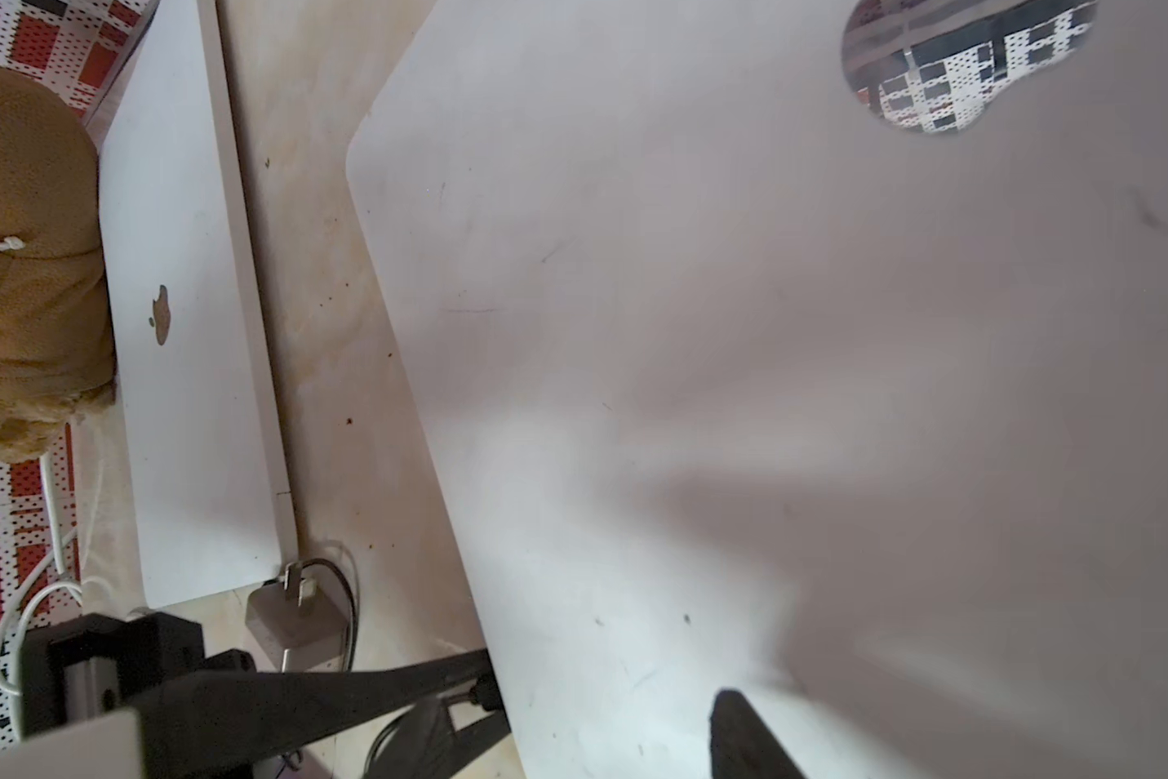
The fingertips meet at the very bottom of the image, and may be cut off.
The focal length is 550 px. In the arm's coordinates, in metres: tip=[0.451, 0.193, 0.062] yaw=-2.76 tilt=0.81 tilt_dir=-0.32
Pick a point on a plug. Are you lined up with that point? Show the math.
Plug: pixel (484, 687)
Going straight down, the gripper lands at: (673, 677)
Offset right in the picture ≈ -0.068 m
Offset up in the picture ≈ -0.021 m
Picture right, in the arm's axes = (cos(yaw), sin(yaw)) = (cos(-2.76), sin(-2.76)) = (-0.928, -0.372)
Picture up, in the arm's axes = (-sin(yaw), cos(yaw)) = (0.372, -0.928)
Move = offset right * picture right + offset up * picture up = -0.068 * (-0.928, -0.372) + (-0.021) * (0.372, -0.928) = (0.055, 0.045) m
Target = tip + move = (0.451, 0.193) + (0.055, 0.045) = (0.506, 0.238) m
Distance to move = sqrt(0.055^2 + 0.045^2) = 0.071 m
Lined up (within 0.02 m)? 0.071 >= 0.02, so no
